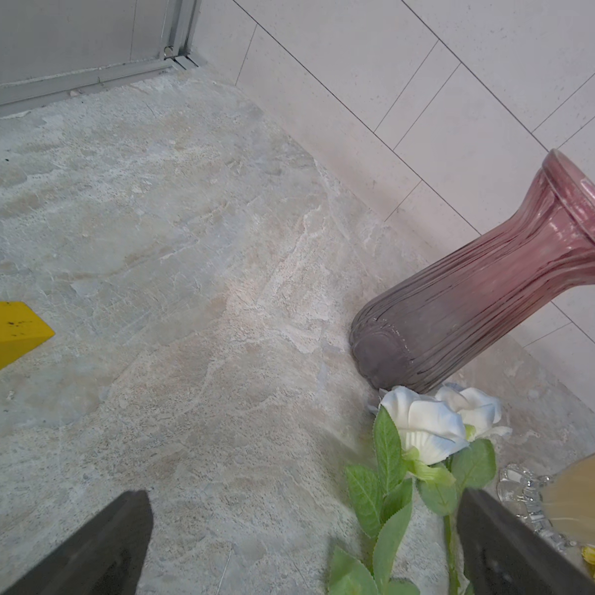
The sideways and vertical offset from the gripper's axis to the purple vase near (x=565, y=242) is 15.7 centimeters to the right and 3.1 centimeters up.
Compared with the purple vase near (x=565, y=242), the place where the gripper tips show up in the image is lower.
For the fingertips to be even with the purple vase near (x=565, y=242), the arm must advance 13.5 centimeters.
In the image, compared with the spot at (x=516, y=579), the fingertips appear higher.
